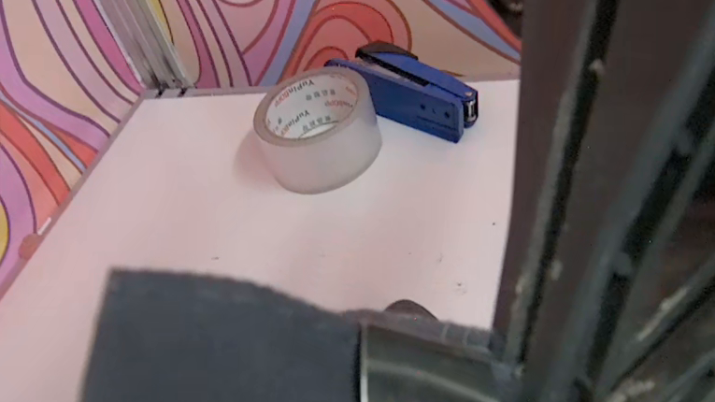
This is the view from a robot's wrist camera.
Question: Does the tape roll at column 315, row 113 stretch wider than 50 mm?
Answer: Yep

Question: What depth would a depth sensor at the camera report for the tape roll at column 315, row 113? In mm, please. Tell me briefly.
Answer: Close to 532 mm.

